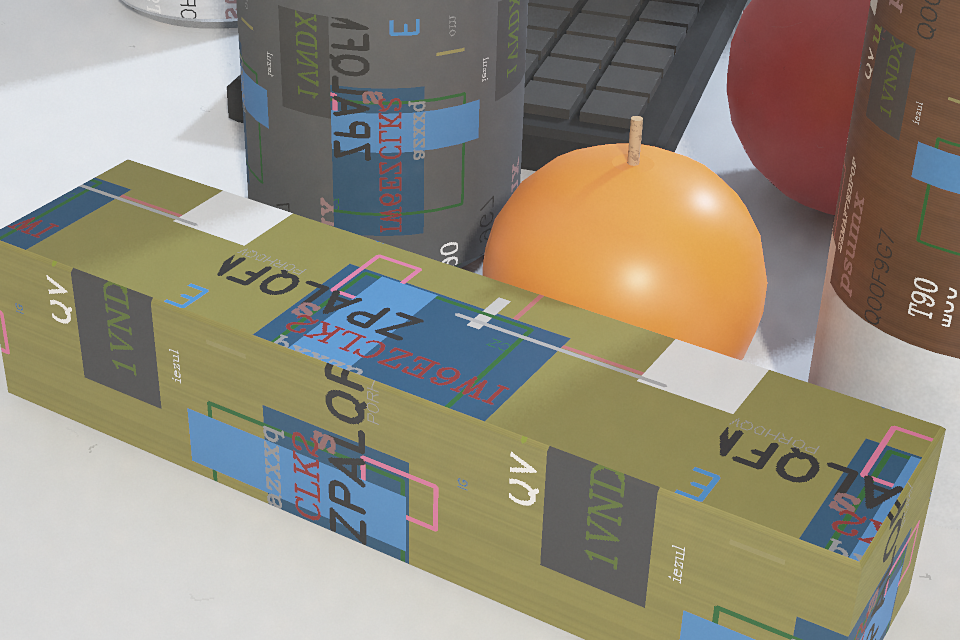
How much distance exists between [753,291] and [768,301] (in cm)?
6.7

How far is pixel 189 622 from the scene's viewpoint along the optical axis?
0.947ft

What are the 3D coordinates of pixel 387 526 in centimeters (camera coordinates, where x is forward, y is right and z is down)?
(30.1, -1.8, 4.0)

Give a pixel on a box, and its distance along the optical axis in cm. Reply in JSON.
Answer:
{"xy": [465, 419], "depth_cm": 27.7}

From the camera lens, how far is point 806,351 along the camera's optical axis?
0.371 meters

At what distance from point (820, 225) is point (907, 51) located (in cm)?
14.7

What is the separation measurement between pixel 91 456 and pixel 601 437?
0.118m

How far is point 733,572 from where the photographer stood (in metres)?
0.260

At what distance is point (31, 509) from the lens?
31.5 centimetres

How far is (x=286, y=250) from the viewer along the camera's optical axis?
32.4 centimetres

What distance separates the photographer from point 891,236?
295mm

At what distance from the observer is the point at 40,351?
334 mm

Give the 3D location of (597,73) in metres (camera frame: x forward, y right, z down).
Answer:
(0.470, 0.035, -0.074)

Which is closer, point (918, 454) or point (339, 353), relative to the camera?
point (918, 454)

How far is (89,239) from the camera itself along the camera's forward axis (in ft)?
1.070

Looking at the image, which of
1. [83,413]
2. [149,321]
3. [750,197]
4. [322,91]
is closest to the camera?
[149,321]

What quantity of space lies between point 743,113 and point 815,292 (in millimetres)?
52

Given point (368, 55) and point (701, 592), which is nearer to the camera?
point (701, 592)
